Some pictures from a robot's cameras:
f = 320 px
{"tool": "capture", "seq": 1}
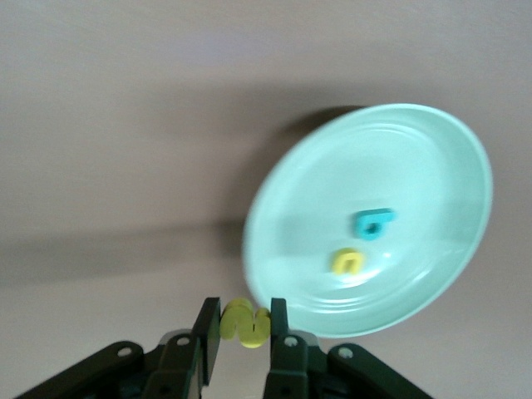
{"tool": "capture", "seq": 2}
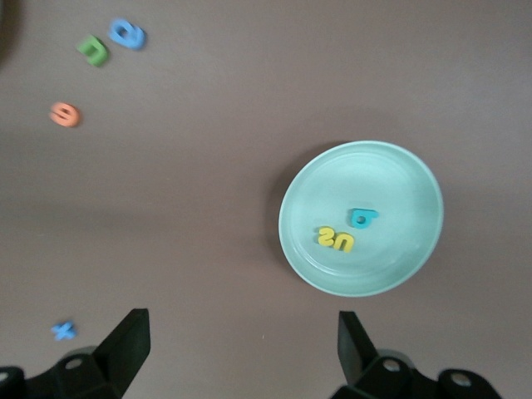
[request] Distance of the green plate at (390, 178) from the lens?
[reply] 39.1 centimetres
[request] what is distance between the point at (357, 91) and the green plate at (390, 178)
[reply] 11.1 centimetres
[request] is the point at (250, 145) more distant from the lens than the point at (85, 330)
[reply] no
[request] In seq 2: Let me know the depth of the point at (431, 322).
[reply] 45.6 centimetres
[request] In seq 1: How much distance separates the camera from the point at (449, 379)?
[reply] 39.2 centimetres
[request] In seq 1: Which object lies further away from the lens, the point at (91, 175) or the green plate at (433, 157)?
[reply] the green plate at (433, 157)
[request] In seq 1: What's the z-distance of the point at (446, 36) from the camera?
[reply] 22.0 centimetres
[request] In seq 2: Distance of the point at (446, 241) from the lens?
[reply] 42.3 centimetres
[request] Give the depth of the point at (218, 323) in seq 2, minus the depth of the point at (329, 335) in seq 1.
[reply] 17.9 centimetres
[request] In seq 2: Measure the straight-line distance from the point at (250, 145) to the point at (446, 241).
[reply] 28.7 centimetres
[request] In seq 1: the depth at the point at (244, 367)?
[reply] 30.7 centimetres
